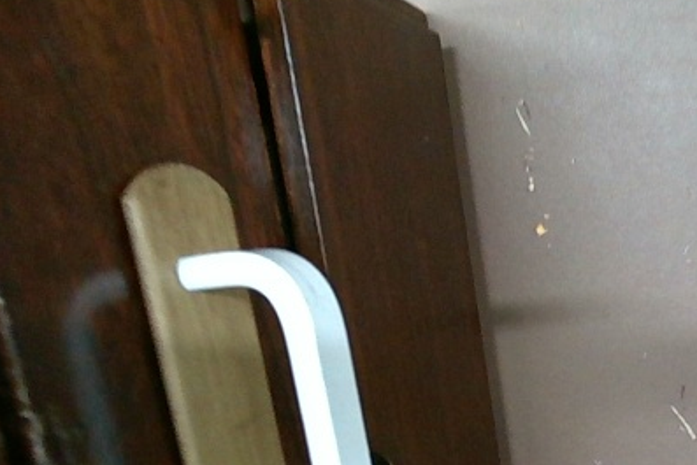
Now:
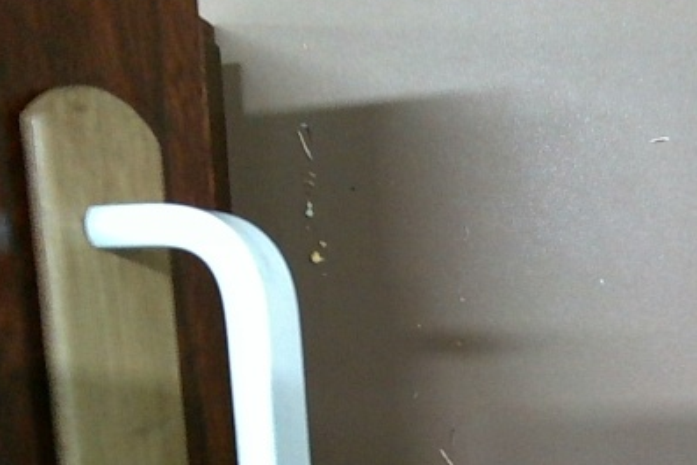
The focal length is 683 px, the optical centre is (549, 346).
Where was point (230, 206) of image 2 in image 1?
[454, 187]
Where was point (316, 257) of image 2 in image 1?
[541, 229]
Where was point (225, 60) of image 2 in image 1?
[444, 45]
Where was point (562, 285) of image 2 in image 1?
out of view
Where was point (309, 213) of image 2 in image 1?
[531, 187]
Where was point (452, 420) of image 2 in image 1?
[681, 377]
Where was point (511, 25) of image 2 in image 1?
out of view
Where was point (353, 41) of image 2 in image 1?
[566, 12]
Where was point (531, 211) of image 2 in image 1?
out of view
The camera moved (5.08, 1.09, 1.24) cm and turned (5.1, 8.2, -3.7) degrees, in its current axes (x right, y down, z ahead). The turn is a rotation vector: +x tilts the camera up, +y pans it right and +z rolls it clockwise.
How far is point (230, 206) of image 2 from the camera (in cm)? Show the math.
Match in image 1: (454, 187)
Lens distortion: small
With the camera's turn undone = (454, 187) rotated by (-5.1, -8.2, 3.7) degrees = (363, 237)
Parallax in x = 363 - 230 = 133 px
Pixels from centre = 363 - 549 = -186 px
Depth = (focal length * move right - pixels from centre * move ahead) / parallax = (683 * 5.08 - (-186) * 1.24) / 133 = (3469.64 - (-230.64)) / 133 = 3700.28 / 133 = 27.8 cm
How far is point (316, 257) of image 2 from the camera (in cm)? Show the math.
Match in image 1: (541, 229)
Lens distortion: small
With the camera's turn undone = (541, 229) rotated by (-5.1, -8.2, 3.7) degrees = (449, 286)
Parallax in x = 449 - 316 = 133 px
Pixels from centre = 449 - 549 = -100 px
Depth = (focal length * move right - pixels from centre * move ahead) / parallax = (683 * 5.08 - (-100) * 1.24) / 133 = (3469.64 - (-124)) / 133 = 3593.64 / 133 = 27.0 cm
